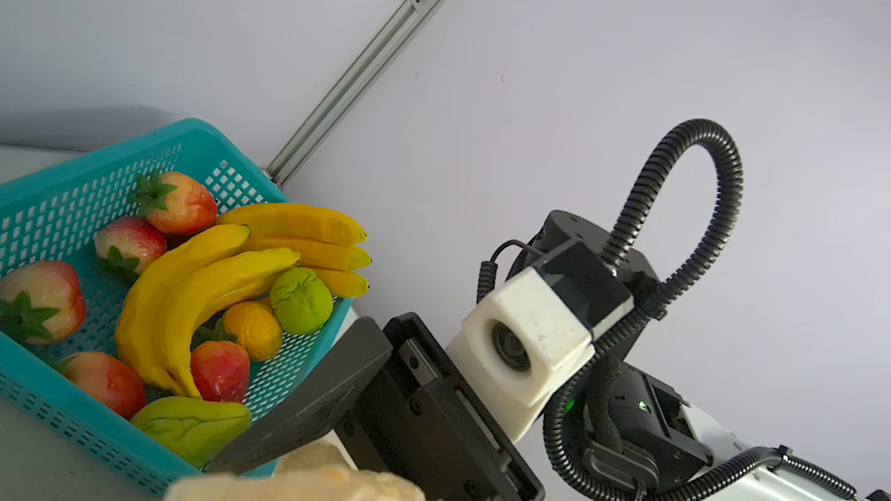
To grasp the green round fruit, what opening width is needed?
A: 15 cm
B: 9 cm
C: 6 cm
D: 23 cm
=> C: 6 cm
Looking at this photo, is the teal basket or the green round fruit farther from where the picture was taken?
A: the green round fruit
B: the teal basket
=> A: the green round fruit
